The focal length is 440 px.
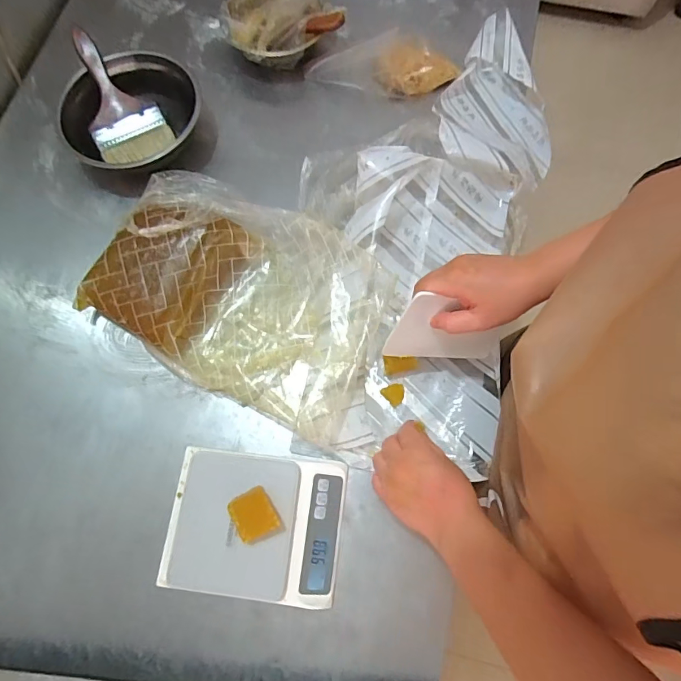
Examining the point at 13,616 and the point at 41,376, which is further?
the point at 41,376

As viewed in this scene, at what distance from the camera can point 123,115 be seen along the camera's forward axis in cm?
64.1

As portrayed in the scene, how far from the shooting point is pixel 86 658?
46.6cm

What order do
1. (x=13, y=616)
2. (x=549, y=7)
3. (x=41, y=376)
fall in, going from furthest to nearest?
(x=549, y=7)
(x=41, y=376)
(x=13, y=616)

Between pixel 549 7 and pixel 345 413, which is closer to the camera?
pixel 345 413

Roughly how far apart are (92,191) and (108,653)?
593 mm

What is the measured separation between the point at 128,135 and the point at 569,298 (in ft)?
2.099

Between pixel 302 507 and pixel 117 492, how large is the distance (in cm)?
22.2

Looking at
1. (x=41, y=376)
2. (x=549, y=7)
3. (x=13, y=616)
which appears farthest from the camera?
(x=549, y=7)

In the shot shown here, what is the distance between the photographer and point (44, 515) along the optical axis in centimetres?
50.0

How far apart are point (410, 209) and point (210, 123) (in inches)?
13.56

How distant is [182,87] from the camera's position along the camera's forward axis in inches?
26.34

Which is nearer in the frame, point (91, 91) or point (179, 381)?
point (179, 381)

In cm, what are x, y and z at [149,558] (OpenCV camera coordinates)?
(-21.5, 24.6, 49.4)

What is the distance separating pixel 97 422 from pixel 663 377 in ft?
1.860

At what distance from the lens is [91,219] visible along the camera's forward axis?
629 mm

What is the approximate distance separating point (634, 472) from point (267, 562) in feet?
1.250

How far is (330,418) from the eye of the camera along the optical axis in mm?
509

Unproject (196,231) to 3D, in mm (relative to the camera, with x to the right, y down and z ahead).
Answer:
(-177, -134, 540)

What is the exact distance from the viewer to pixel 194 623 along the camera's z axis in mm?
478

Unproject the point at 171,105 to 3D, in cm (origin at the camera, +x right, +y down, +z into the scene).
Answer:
(-26.0, -36.2, 67.7)

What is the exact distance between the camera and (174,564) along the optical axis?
0.456m

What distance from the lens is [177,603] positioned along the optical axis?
1.585 ft
